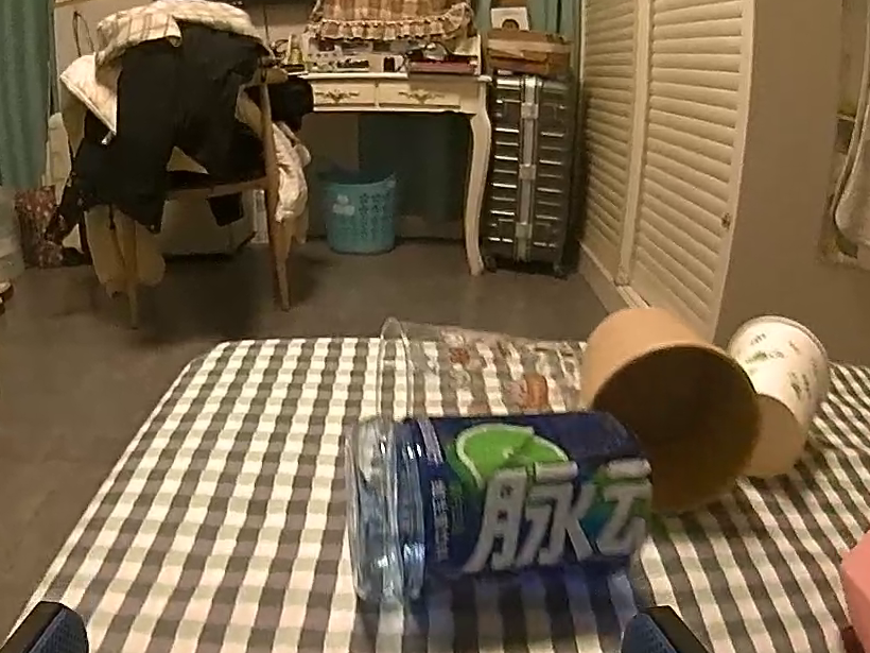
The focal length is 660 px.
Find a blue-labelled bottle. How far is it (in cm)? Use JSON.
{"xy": [445, 495], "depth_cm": 21.7}
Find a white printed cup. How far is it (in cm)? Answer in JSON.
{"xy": [781, 356], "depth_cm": 30.9}
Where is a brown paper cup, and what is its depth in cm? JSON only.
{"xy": [681, 394], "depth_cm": 29.8}
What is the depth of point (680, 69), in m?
1.289
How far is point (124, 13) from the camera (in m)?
1.322
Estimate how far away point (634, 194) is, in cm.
170.4
